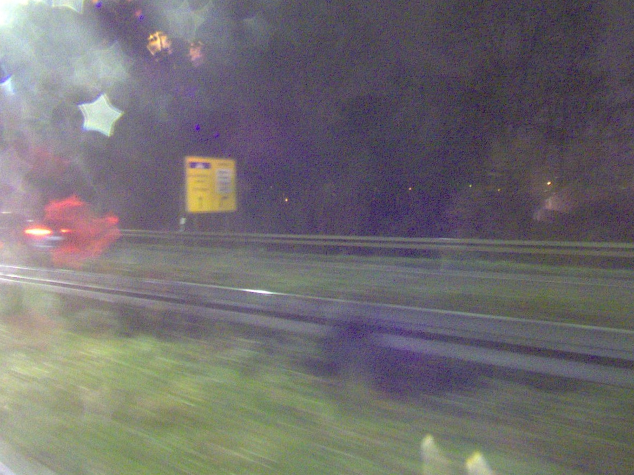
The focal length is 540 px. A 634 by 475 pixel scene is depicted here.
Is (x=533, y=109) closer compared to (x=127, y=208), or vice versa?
(x=533, y=109)

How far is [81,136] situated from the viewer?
6735 centimetres

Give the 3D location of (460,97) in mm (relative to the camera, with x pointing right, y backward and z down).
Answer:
(10080, -39033, -9691)

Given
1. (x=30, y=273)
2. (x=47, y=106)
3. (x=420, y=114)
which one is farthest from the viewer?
(x=47, y=106)

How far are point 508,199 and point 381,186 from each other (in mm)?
28488

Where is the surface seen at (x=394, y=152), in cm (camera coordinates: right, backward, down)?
(650, -4613, -705)

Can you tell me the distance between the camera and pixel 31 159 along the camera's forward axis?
71251 millimetres

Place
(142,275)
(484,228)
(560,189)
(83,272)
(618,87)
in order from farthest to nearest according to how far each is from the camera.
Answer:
(618,87) > (484,228) > (560,189) > (83,272) > (142,275)

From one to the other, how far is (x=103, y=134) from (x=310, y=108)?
34.9m

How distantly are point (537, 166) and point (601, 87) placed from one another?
1035 inches

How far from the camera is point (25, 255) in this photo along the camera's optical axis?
758 centimetres

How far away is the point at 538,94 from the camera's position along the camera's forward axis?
3654 cm

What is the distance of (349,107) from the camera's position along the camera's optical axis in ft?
117

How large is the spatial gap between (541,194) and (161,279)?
14942mm

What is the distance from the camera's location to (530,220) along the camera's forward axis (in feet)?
66.1

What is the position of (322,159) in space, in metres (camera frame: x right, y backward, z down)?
(0.34, -35.44, -4.99)

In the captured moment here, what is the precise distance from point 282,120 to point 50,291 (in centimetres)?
2865

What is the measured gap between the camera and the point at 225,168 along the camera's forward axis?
22811 millimetres

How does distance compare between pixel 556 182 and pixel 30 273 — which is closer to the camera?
pixel 30 273

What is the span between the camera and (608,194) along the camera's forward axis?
19.0 meters

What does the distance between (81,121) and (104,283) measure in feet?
199

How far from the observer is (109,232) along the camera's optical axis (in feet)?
79.6

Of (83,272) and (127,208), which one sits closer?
(83,272)
